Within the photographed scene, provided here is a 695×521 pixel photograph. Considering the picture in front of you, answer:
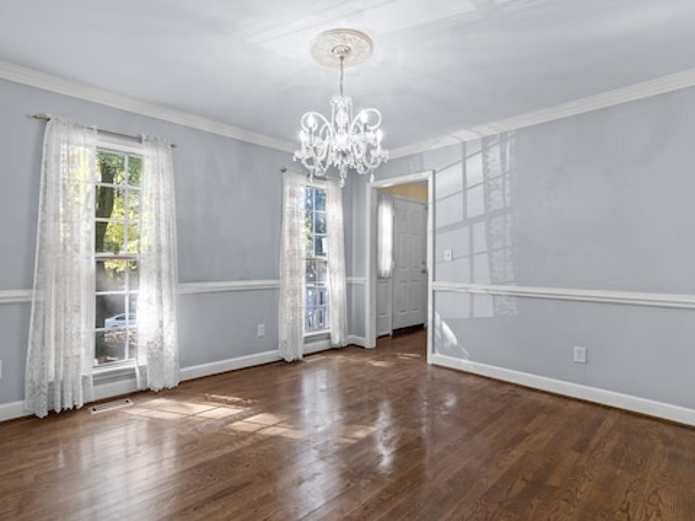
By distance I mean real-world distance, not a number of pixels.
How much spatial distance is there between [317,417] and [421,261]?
4836 millimetres

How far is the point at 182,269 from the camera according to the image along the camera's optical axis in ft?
12.7

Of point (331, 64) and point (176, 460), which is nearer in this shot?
point (176, 460)

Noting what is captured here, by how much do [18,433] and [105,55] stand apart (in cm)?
266

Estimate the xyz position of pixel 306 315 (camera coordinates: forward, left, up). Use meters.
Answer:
(5.27, 0.54, -0.72)

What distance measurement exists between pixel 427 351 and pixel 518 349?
1.21 m

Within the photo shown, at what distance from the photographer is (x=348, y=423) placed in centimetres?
299

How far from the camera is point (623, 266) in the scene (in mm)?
3472

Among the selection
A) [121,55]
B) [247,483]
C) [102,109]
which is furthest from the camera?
[102,109]

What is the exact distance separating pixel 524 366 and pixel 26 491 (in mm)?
3903

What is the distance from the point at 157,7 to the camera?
2.24 meters

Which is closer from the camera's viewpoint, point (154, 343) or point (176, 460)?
point (176, 460)

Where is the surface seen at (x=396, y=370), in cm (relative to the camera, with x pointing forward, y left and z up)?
(446, -52, -120)

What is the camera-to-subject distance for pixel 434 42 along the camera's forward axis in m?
2.63

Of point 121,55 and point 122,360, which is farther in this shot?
point 122,360

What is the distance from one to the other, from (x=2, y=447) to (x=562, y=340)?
434cm

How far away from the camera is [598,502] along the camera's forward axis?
2.09 m

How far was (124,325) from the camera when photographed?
3.57m

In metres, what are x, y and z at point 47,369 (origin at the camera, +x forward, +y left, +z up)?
(2.94, 2.27, -0.82)

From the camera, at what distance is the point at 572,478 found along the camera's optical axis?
2317mm

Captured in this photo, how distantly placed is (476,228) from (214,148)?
2.86 meters

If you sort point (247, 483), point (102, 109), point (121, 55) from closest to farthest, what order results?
point (247, 483) < point (121, 55) < point (102, 109)

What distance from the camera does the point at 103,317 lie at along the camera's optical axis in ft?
11.4
